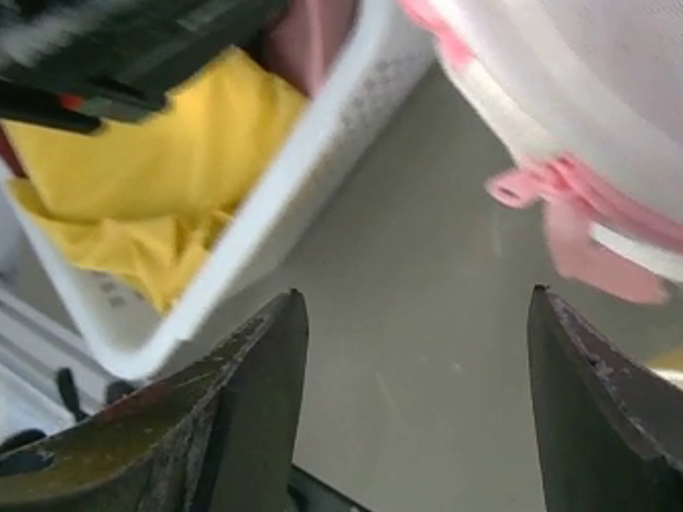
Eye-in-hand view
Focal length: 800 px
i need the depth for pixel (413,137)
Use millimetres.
402 mm.
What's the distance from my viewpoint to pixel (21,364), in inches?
27.7 in.
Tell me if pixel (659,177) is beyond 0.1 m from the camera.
Yes.
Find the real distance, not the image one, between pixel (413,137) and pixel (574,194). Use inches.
10.4 in.
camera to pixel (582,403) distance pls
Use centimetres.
9.7 cm.
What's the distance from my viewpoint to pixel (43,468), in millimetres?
75 mm.
